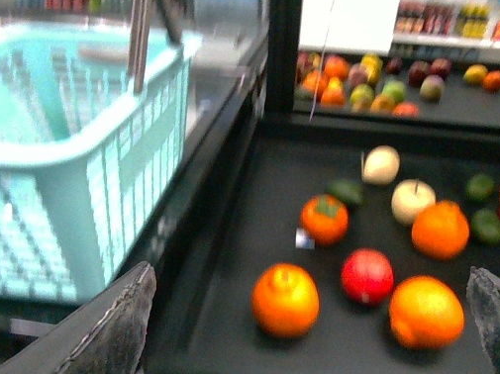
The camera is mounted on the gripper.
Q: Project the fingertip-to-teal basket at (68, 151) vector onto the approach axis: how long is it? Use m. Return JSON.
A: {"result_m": 0.166}
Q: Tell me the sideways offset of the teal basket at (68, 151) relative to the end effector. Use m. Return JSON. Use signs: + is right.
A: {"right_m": -0.147}
